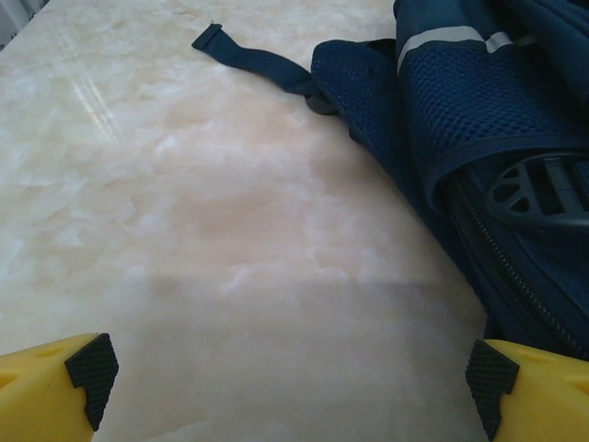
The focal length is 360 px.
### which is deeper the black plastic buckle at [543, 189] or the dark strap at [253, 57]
dark strap

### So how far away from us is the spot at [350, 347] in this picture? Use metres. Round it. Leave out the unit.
0.15

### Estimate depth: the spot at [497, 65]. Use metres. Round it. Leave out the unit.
0.15

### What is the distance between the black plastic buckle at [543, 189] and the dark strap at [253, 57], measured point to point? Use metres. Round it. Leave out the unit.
0.22

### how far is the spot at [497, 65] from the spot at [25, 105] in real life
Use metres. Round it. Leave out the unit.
0.30

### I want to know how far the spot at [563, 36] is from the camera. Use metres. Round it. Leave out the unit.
0.13

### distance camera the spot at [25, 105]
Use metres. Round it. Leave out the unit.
0.26

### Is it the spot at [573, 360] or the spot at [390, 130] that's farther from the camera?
spot at [390, 130]

